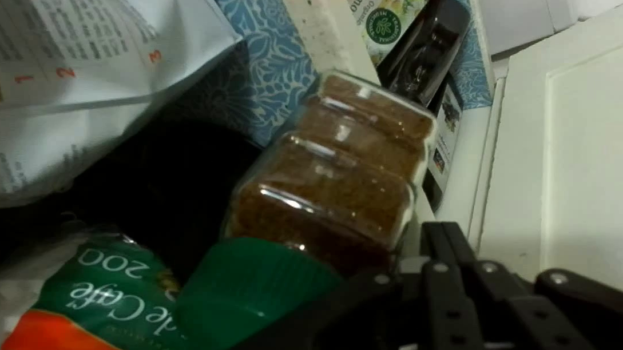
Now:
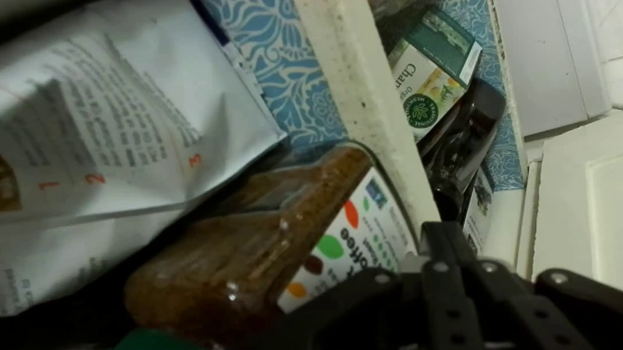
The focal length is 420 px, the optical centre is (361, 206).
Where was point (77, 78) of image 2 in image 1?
out of view
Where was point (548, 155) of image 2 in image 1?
[512, 69]
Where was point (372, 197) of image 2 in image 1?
moved
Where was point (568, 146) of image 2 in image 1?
[531, 59]
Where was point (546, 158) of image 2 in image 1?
[510, 73]
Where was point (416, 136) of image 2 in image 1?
[381, 53]
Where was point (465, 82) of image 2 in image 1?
out of view
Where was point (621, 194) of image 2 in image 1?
[575, 100]
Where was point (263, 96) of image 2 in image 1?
[216, 0]
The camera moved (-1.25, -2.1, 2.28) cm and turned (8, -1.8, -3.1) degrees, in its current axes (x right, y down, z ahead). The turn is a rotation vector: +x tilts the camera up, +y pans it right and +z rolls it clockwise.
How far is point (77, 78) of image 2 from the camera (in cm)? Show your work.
Match in image 1: out of view, so can't triangulate
Estimated depth ≈ 10.4 cm
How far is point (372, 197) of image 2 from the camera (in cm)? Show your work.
Match in image 1: it moved, so can't triangulate
Estimated depth ≈ 16.2 cm
